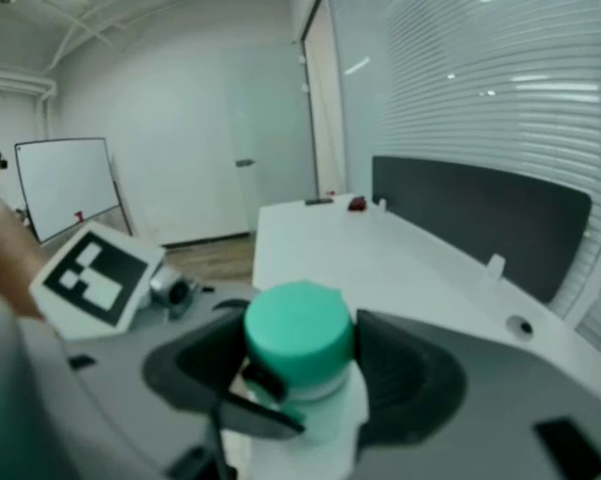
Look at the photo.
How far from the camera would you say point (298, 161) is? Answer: Approx. 1998 mm.
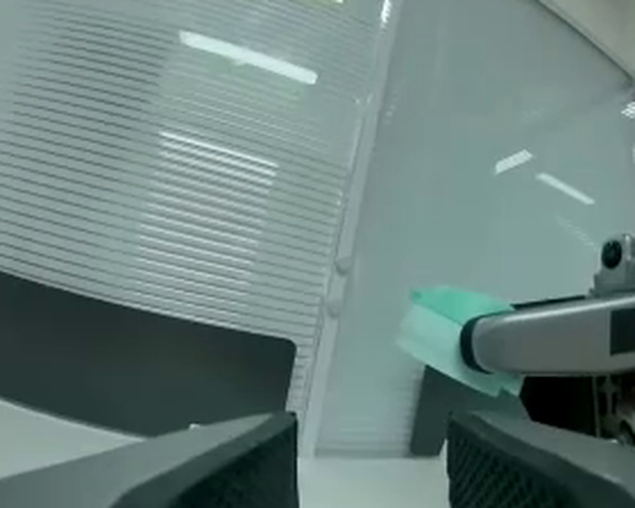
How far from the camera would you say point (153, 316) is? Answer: Approx. 629 mm.
